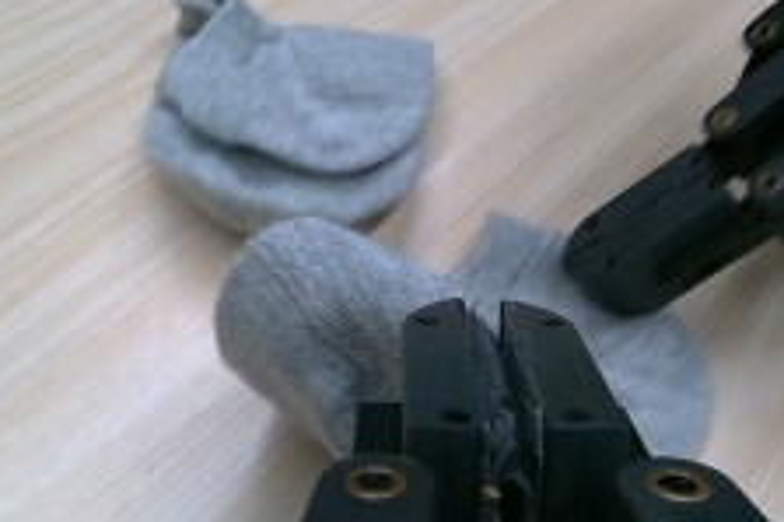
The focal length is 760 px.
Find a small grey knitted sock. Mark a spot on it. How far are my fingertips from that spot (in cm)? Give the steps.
Where the fingertips would meet: pixel (485, 380), depth ≈ 11.4 cm
Small grey knitted sock: pixel (292, 103), depth ≈ 20.6 cm
Forward = object depth - fingertip depth = 20.6 - 11.4 = 9.2 cm
Right of the fingertips ≈ -4.4 cm
Down from the fingertips ≈ -6.9 cm
Distance = √(forward² + right² + down²) = √(9.2² + (-4.4)² + (-6.9)²) = 12.3 cm
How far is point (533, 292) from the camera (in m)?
0.189
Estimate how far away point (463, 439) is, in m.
0.077
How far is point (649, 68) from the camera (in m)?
0.254
